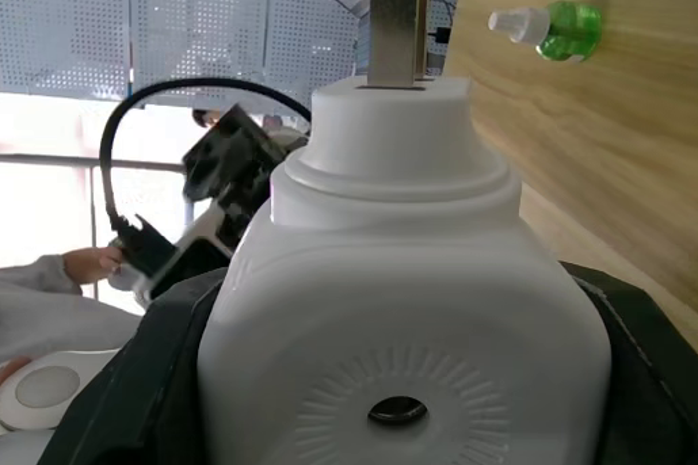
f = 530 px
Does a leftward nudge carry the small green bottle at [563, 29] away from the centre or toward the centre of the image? toward the centre
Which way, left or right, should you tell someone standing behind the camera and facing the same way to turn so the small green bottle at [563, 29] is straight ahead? right
